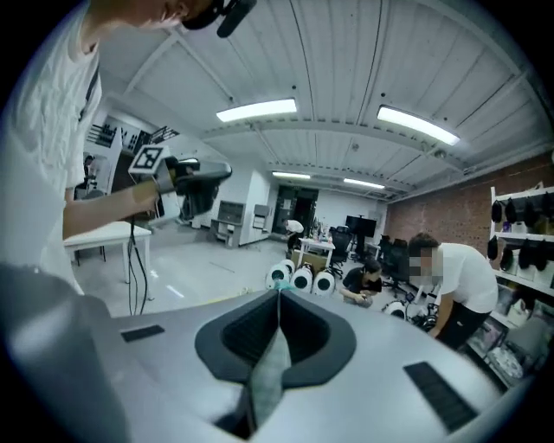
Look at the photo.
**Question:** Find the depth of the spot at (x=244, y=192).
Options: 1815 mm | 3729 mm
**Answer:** 3729 mm

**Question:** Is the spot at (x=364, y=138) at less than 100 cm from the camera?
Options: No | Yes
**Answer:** No

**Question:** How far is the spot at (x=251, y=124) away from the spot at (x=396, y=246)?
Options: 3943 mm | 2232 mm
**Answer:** 3943 mm

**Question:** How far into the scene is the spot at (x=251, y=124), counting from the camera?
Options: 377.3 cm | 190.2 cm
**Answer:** 190.2 cm

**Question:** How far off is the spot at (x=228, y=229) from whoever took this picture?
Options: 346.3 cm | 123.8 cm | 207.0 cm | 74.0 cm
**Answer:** 346.3 cm

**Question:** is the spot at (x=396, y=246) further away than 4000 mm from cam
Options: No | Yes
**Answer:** No

